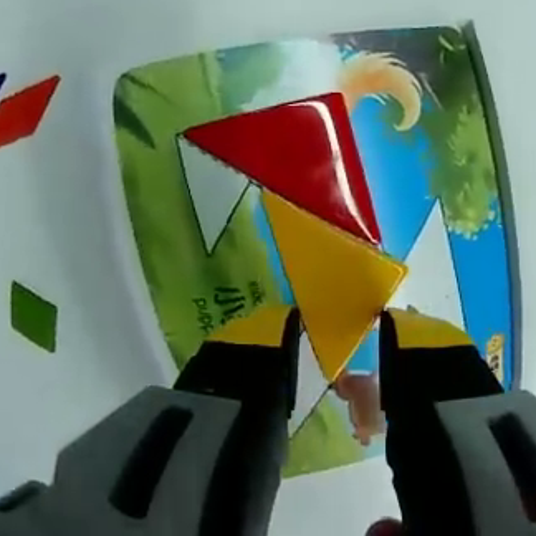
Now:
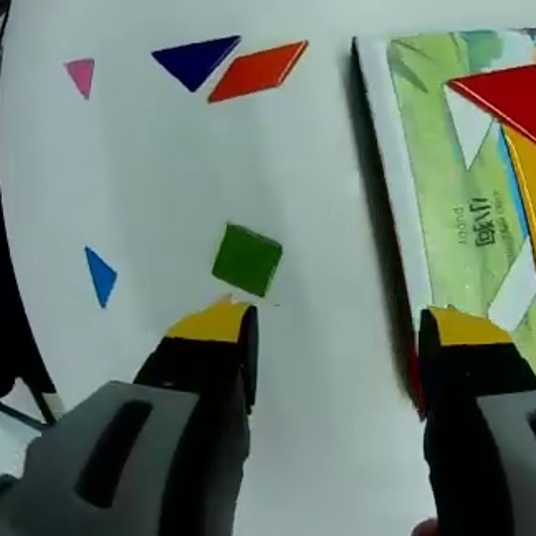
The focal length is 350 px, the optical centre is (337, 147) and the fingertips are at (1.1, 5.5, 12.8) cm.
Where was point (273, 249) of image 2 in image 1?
[50, 309]
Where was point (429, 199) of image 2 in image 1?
[163, 288]
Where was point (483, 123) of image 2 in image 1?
[234, 189]
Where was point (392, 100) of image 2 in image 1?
[116, 162]
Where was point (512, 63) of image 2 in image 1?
[292, 94]
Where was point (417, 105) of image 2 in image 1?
[143, 167]
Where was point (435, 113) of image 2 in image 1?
[167, 178]
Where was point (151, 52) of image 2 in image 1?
out of view
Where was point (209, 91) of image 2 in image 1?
out of view
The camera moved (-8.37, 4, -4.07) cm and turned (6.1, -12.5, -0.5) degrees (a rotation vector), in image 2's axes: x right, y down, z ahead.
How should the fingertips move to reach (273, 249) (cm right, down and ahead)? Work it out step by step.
Same point in image 1: (50, 309)
Lens distortion: too large to triangulate
Depth ≈ 17.6 cm
Right of the camera ≈ -3.4 cm
Down from the camera ≈ 5.3 cm
From the fingertips = (right, down, depth) - fingertips = (-3.4, 5.3, 17.6) - (1.1, 5.5, 12.8) = (-4.5, -0.2, 4.8) cm
Between the fingers? no
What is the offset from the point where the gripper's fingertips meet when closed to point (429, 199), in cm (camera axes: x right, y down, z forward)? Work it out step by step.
Same point in image 1: (163, 288)
Lens distortion: too large to triangulate
Depth ≈ 15.7 cm
Right of the camera ≈ 4.3 cm
Down from the camera ≈ 2.4 cm
From the fingertips = (right, down, depth) - fingertips = (4.3, 2.4, 15.7) - (1.1, 5.5, 12.8) = (3.2, -3.1, 2.9) cm
Between the fingers? no
